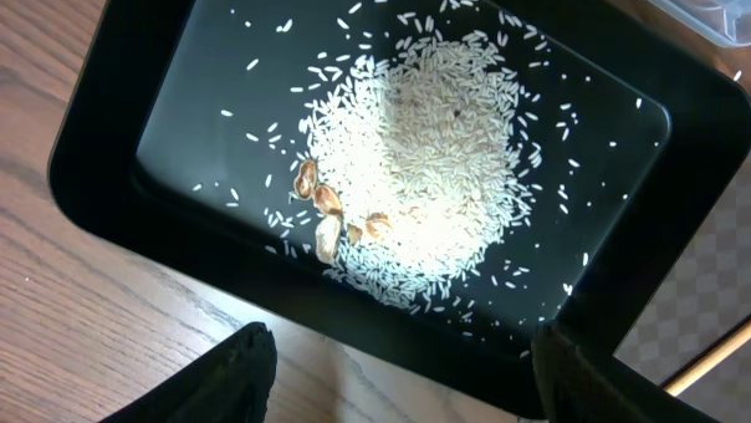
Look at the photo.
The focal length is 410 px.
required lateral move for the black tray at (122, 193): left
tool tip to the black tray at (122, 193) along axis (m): 0.110
